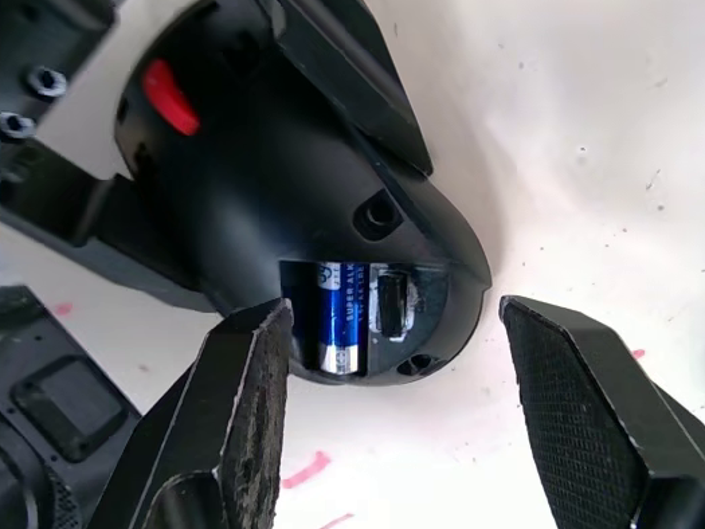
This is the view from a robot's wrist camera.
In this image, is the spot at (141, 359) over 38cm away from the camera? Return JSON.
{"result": false}
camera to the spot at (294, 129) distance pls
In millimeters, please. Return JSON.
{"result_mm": 115}
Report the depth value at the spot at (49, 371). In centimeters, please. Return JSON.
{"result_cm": 31.2}
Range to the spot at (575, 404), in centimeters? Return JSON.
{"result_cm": 7.2}
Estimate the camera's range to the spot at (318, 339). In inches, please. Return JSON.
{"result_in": 5.2}
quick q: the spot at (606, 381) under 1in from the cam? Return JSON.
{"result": false}
